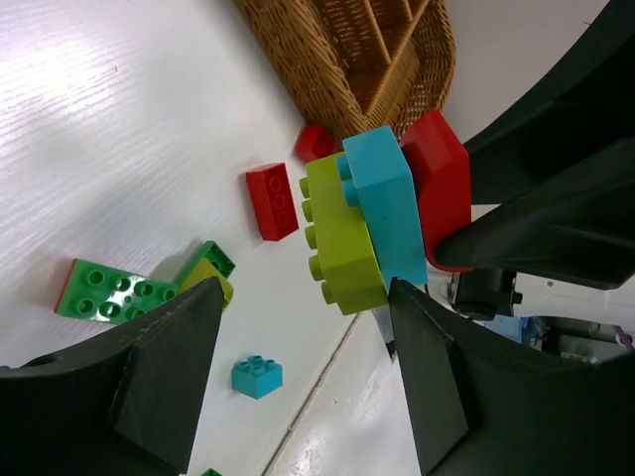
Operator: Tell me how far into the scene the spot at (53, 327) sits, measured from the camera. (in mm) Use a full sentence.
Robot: The spot at (53, 327) sits 224 mm from the camera.
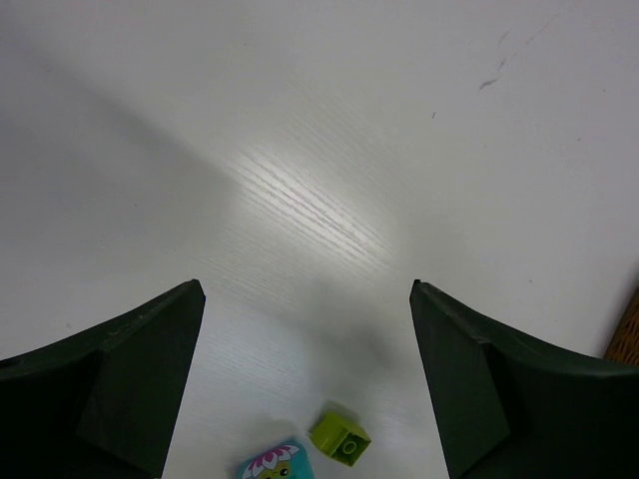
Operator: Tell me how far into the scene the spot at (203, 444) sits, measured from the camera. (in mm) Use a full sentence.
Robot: The spot at (203, 444) sits 325 mm from the camera.
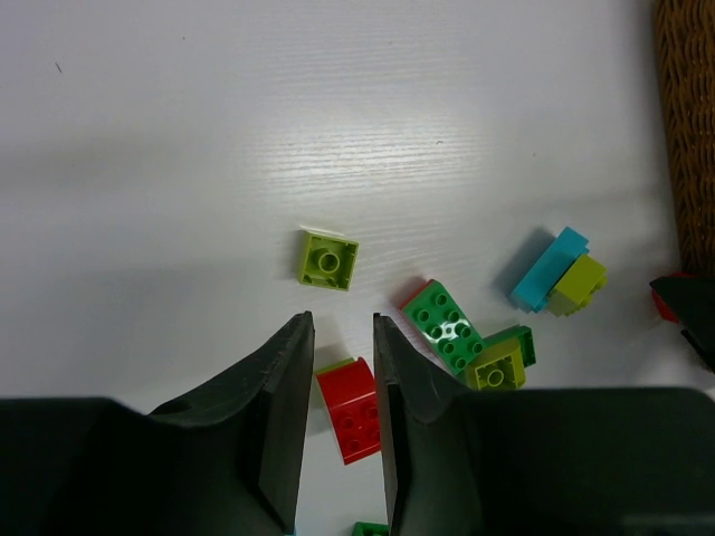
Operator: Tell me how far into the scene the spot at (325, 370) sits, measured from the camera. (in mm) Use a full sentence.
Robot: The spot at (325, 370) sits 304 mm from the camera.
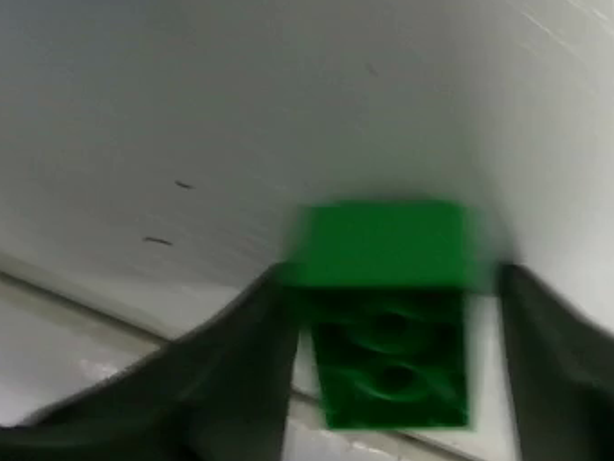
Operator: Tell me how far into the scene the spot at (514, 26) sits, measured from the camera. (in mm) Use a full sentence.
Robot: The spot at (514, 26) sits 104 mm from the camera.
